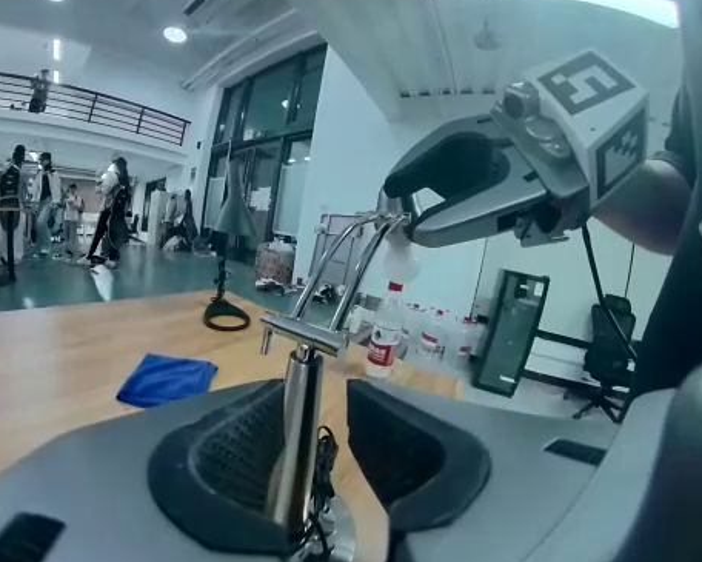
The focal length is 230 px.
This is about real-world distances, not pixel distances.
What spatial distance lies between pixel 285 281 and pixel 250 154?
275.1cm

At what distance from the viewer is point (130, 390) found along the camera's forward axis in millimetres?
266

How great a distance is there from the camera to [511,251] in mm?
2348

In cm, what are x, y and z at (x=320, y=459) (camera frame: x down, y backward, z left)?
(22.0, -24.6, 3.1)

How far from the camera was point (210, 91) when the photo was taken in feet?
12.670

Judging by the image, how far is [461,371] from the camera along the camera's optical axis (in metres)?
2.312

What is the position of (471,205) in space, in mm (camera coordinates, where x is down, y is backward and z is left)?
(-50, -149, -84)

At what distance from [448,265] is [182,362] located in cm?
256.3

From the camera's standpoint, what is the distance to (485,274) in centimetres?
248.2

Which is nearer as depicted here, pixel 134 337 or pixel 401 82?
pixel 134 337

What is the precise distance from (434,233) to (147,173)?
699.3 centimetres

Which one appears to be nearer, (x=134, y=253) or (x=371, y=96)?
(x=371, y=96)

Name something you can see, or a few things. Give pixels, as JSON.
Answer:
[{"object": "upright post", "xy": [294, 439]}]

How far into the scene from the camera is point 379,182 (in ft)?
8.770

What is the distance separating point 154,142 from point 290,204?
3.851m

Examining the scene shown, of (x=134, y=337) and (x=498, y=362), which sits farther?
(x=498, y=362)

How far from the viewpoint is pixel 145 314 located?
541mm

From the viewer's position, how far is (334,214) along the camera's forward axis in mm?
2944
